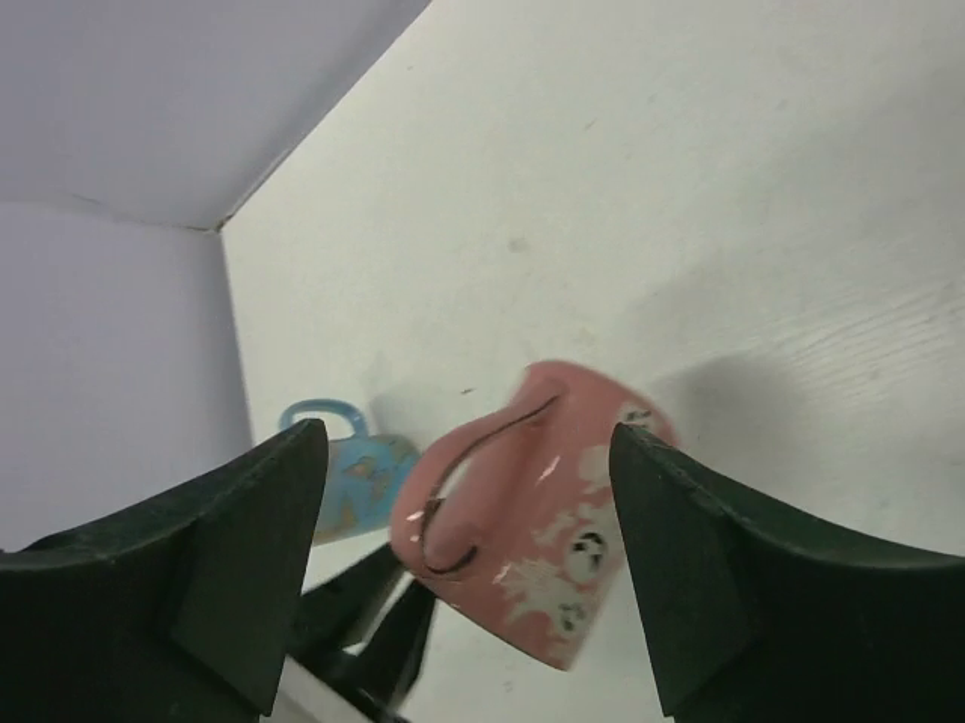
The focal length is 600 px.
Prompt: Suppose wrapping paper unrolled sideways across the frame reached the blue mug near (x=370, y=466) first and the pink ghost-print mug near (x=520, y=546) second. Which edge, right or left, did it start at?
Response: left

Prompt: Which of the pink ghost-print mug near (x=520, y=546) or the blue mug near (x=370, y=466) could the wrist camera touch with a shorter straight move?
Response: the pink ghost-print mug

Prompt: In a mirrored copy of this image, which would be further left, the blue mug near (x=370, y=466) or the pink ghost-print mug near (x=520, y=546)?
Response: the pink ghost-print mug

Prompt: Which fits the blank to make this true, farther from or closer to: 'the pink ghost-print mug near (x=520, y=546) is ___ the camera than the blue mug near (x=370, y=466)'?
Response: closer to

